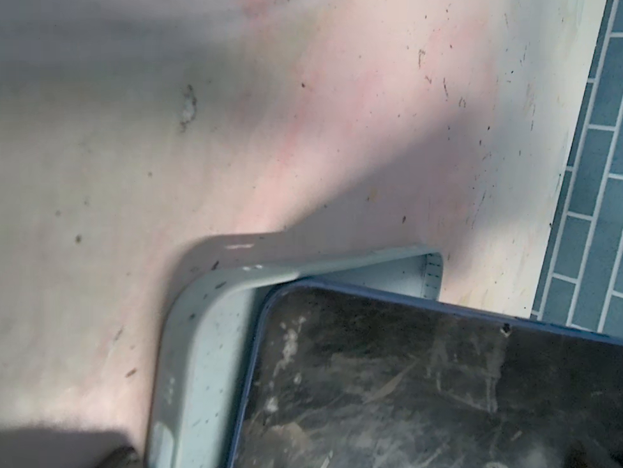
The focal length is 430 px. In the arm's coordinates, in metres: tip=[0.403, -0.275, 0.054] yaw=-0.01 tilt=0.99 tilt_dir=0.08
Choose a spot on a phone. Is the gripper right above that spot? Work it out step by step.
Phone: at (415, 411)
Going straight down, the gripper lands at: (239, 398)
Gap right in the image ≈ 0.032 m
Gap up in the image ≈ -0.013 m
Image right, in the arm's axes = (cos(yaw), sin(yaw)) = (cos(-0.01), sin(-0.01)) = (1.000, -0.010)
Image up, in the arm's axes = (-sin(yaw), cos(yaw)) = (0.010, 1.000)
Move = gap right * image right + gap up * image up = 0.032 * (1.000, -0.010) + (-0.013) * (0.010, 1.000) = (0.032, -0.013) m
Goal = tip + move = (0.403, -0.275) + (0.032, -0.013) = (0.435, -0.288) m
Length of the move = sqrt(0.032^2 + (-0.013)^2) = 0.035 m
Lined up (within 0.02 m)? 0.035 >= 0.02, so no
